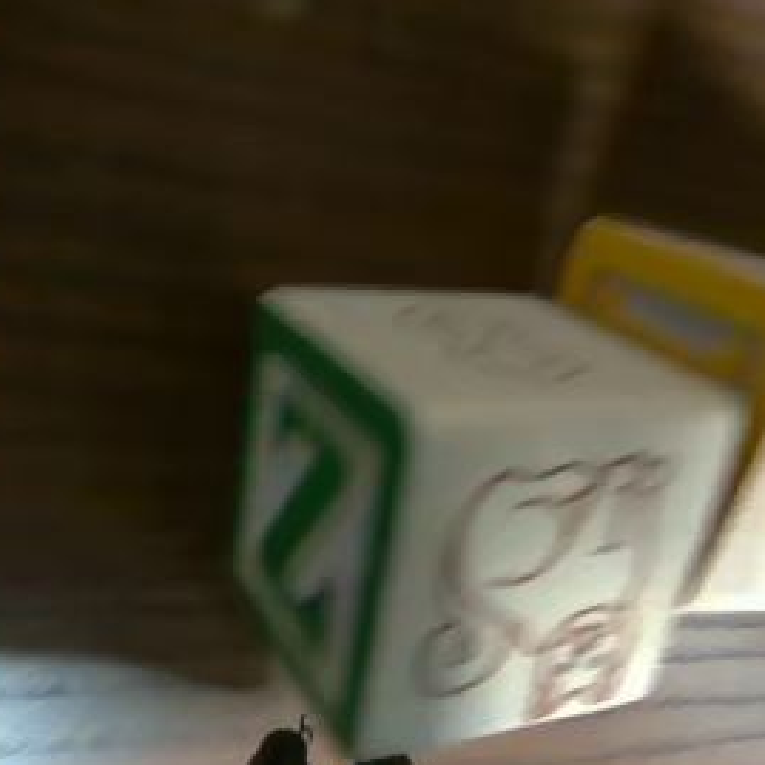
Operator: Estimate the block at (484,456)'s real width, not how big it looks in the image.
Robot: 4 cm
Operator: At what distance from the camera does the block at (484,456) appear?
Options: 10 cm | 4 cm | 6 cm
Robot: 6 cm
